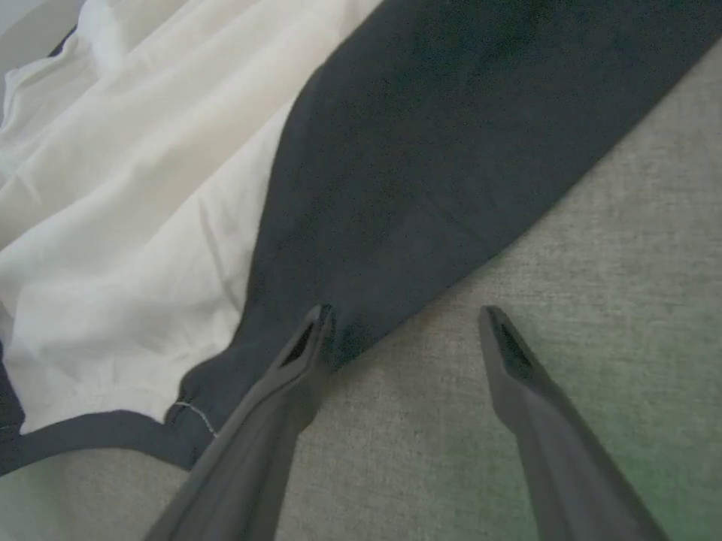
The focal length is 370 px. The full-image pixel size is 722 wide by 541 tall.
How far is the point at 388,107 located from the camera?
4.12 inches

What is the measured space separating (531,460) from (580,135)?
0.274 ft

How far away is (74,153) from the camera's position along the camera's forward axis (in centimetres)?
18.0

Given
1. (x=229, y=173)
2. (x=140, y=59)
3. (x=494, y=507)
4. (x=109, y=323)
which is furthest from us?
(x=140, y=59)

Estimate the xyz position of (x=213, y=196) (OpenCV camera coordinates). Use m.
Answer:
(-0.045, -0.023, 0.119)

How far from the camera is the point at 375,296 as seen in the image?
112 millimetres

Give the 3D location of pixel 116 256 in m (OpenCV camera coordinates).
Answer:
(-0.095, -0.005, 0.155)

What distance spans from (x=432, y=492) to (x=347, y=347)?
0.152 feet

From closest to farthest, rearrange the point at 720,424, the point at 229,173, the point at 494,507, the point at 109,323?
the point at 720,424 < the point at 494,507 < the point at 229,173 < the point at 109,323

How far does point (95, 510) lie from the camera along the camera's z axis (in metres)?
0.169

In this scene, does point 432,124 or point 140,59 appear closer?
point 432,124

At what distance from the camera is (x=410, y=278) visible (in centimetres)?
10.8

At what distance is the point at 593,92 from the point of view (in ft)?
0.310

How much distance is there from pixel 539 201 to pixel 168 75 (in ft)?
0.558

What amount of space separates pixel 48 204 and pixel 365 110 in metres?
0.166

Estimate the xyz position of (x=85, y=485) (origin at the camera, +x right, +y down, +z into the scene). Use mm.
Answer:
(-122, 95, 173)

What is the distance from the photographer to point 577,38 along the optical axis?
96 millimetres

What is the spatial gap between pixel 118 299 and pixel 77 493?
0.106 metres

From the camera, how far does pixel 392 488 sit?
0.346ft

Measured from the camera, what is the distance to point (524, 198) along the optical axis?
9.6cm

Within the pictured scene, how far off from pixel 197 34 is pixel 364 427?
0.609 ft

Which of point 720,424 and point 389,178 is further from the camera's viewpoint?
point 389,178

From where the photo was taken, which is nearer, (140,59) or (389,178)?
(389,178)
